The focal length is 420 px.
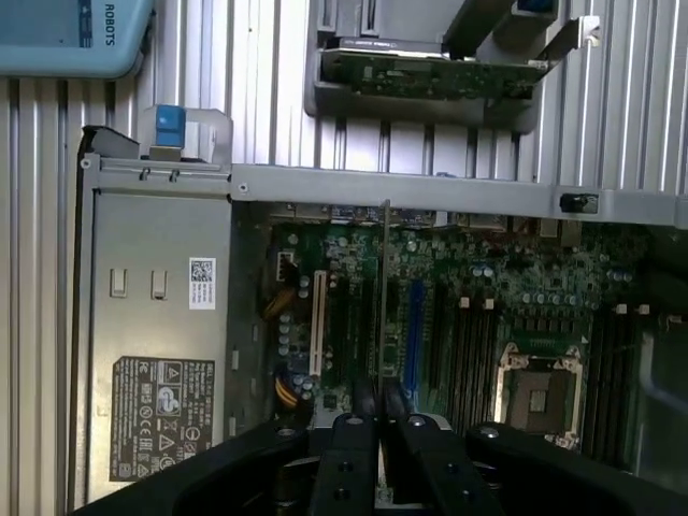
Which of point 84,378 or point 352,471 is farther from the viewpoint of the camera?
point 84,378

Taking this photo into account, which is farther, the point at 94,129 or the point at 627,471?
the point at 627,471

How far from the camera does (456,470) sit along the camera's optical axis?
0.08m

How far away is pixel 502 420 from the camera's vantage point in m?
0.37

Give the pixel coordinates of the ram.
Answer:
(385, 290)

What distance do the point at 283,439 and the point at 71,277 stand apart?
34.6 centimetres

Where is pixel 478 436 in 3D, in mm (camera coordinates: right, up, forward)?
(32, -41, 100)

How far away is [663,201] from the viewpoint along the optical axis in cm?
21.3

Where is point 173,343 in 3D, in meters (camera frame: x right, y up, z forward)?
(-0.084, -0.040, 0.209)

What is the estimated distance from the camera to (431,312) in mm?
361

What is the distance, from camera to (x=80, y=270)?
0.20 metres

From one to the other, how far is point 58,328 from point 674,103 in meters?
0.59

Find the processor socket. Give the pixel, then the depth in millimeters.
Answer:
(534,389), 368 millimeters

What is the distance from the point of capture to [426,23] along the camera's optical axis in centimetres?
36.2

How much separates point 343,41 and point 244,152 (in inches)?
5.06

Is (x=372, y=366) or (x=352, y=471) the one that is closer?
(x=352, y=471)

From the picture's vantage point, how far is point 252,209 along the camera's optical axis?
25.3 cm

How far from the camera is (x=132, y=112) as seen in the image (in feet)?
1.19

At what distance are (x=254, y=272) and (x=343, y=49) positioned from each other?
0.17 m
